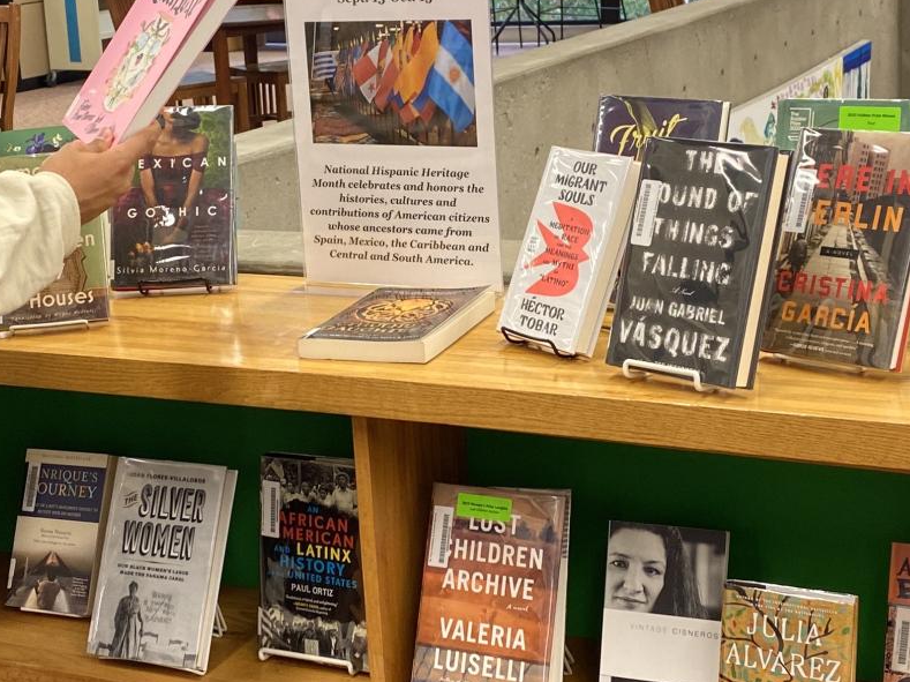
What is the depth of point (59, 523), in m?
2.19
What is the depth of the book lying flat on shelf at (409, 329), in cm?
182.7
